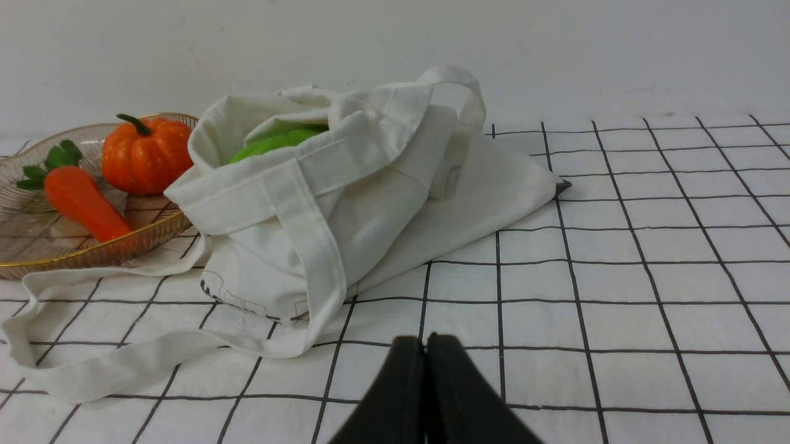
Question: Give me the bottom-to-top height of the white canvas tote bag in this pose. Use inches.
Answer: I'd say 4.1 inches.

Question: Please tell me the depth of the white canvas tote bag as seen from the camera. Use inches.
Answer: Looks like 13.1 inches.

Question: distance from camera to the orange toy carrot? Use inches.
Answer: Looks like 18.4 inches.

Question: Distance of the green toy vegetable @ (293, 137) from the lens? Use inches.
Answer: 17.6 inches.

